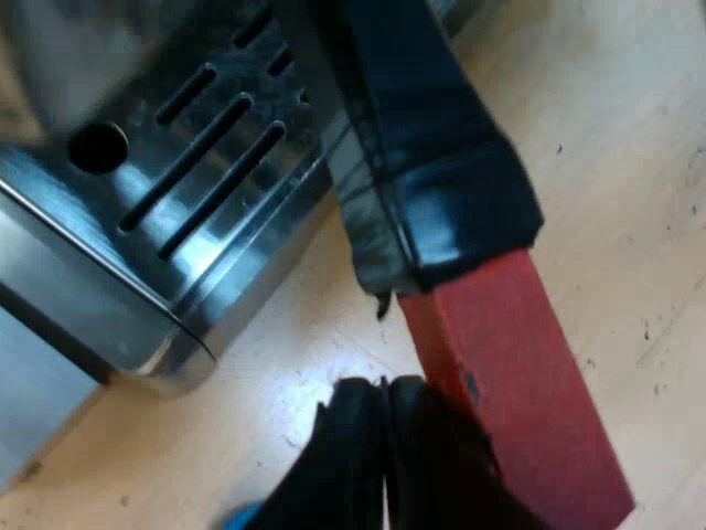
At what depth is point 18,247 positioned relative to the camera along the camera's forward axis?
21.1 cm

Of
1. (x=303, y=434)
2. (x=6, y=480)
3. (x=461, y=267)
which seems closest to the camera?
(x=461, y=267)

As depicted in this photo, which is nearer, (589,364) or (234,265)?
(234,265)

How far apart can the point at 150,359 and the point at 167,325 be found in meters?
0.01

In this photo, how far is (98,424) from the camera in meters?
0.26

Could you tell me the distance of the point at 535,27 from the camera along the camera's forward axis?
351mm

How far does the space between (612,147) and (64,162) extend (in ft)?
0.87

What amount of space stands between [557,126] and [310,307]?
6.37 inches

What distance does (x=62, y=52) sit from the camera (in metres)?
0.23

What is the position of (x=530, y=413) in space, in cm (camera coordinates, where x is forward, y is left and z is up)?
(10.3, -2.6, -2.0)

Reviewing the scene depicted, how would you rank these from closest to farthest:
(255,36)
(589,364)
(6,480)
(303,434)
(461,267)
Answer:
1. (461,267)
2. (6,480)
3. (255,36)
4. (303,434)
5. (589,364)

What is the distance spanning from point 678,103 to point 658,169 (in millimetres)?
44

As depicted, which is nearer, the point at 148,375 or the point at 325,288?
the point at 148,375

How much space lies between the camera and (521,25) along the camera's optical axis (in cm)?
34.9

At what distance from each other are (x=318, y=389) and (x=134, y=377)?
87 mm

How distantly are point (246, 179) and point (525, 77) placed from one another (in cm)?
17.8

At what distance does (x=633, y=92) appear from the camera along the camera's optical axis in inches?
14.28

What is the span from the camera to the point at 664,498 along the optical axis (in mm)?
325

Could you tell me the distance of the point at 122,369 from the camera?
21.7cm

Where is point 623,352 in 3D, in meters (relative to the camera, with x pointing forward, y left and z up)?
(0.332, -0.129, -0.035)

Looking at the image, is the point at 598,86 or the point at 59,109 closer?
the point at 59,109

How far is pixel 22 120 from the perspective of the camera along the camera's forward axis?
21.8 cm

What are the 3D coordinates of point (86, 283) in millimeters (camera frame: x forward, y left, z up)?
(215, 88, -1)
